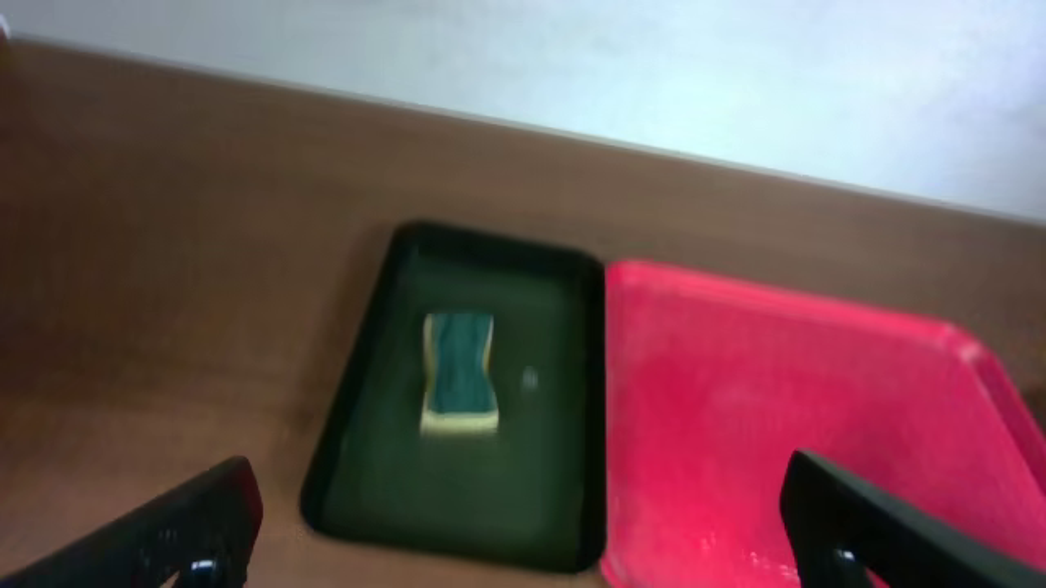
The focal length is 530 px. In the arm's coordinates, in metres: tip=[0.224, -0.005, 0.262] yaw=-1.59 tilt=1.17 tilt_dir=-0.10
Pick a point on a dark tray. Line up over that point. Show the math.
Dark tray: pixel (492, 497)
Going straight down, the gripper lands: below the image
Gap right in the image ≈ 0.029 m
Gap up in the image ≈ 0.095 m
Image right, in the arm's axes = (cos(yaw), sin(yaw)) = (cos(-1.59), sin(-1.59)) = (-0.019, -1.000)
Image up, in the arm's axes = (-sin(yaw), cos(yaw)) = (1.000, -0.019)
Move = gap right · image right + gap up · image up = 0.029 · (-0.019, -1.000) + 0.095 · (1.000, -0.019) = (0.094, -0.031) m
New position = tip + move = (0.224, -0.005) + (0.094, -0.031) = (0.318, -0.036) m
Distance to move = √(0.094² + (-0.031)²) = 0.099 m
Lined up to begin with (within 0.02 m)? 0.099 ≥ 0.02, so no
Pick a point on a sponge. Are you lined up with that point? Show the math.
Sponge: pixel (460, 409)
Going straight down, the gripper lands: below the image
Gap right in the image ≈ 0.000 m
Gap up in the image ≈ 0.144 m
Image right, in the arm's axes = (cos(yaw), sin(yaw)) = (cos(-1.59), sin(-1.59)) = (-0.019, -1.000)
Image up, in the arm's axes = (-sin(yaw), cos(yaw)) = (1.000, -0.019)
Move = gap right · image right + gap up · image up = 0.000 · (-0.019, -1.000) + 0.144 · (1.000, -0.019) = (0.144, -0.003) m
New position = tip + move = (0.224, -0.005) + (0.144, -0.003) = (0.368, -0.008) m
Distance to move = √(0.144² + (-0.003)²) = 0.144 m
Lined up (within 0.02 m)? 0.144 ≥ 0.02, so no
